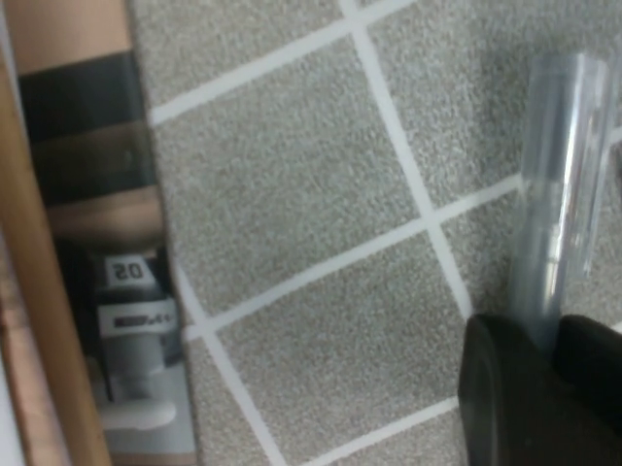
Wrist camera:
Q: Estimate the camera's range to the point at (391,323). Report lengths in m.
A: 0.117 m
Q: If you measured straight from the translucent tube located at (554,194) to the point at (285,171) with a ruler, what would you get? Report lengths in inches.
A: 1.9 in
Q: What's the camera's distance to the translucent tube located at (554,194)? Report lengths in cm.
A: 10.8 cm
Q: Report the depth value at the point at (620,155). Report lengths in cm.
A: 11.1 cm
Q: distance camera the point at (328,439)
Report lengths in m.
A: 0.123 m
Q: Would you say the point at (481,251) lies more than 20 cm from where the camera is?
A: No
